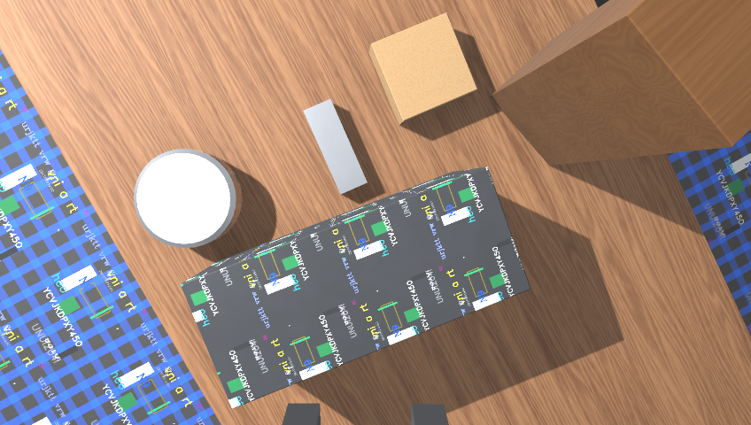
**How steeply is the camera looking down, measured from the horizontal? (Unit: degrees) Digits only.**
84

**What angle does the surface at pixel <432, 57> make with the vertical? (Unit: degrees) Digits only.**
90

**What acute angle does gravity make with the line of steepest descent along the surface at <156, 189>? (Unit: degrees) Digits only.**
90

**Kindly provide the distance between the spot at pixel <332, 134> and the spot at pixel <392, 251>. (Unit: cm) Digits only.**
13.8

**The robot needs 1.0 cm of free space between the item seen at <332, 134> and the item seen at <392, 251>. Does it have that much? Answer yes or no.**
Yes

